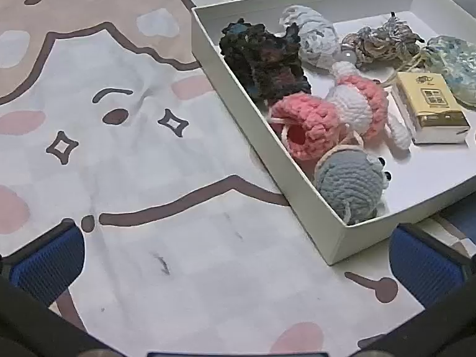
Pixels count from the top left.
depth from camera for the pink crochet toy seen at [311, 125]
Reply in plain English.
Maybe 327 millimeters.
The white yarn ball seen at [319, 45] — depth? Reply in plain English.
I'd estimate 434 millimeters.
